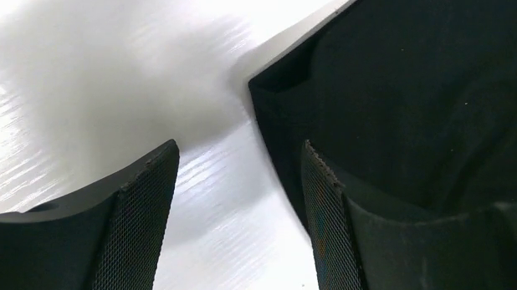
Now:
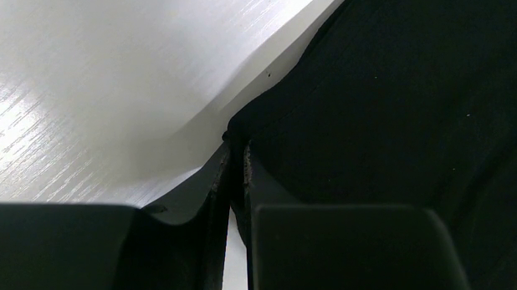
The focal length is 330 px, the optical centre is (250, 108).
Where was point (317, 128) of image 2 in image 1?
[360, 70]
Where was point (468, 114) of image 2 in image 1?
[469, 96]
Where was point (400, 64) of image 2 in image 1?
[427, 34]
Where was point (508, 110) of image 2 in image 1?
[497, 102]
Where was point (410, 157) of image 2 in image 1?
[424, 121]
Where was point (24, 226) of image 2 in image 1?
on the gripper
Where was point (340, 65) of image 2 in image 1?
[385, 20]
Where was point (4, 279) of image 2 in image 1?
on the gripper
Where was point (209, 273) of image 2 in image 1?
on the gripper
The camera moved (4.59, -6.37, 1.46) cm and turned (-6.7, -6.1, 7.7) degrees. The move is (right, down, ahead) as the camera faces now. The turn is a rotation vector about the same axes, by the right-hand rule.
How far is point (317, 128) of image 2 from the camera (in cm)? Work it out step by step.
Match in image 1: (360, 70)
Lens distortion: small
Without the rotation = (360, 70) rotated by (6.7, 6.1, -7.7) degrees = (394, 10)
Parallax in y = 10 - 128 = -118 px
Pixels from centre = 10 - 108 = -98 px
Depth = (focal length · move down - pixels from centre · move ahead) / parallax = (330 · (-6.37) - (-98) · 1.46) / (-118) = (-2102.1 - (-143.08)) / (-118) = -1959.02 / (-118) = 16.6 cm
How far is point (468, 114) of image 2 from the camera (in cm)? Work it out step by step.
Match in image 1: (469, 96)
Lens distortion: small
Without the rotation = (469, 96) rotated by (6.7, 6.1, -7.7) degrees = (521, 20)
Parallax in y = 20 - 114 = -94 px
Pixels from centre = 20 - 108 = -88 px
Depth = (focal length · move down - pixels from centre · move ahead) / parallax = (330 · (-6.37) - (-88) · 1.46) / (-94) = (-2102.1 - (-128.48)) / (-94) = -1973.62 / (-94) = 21.0 cm
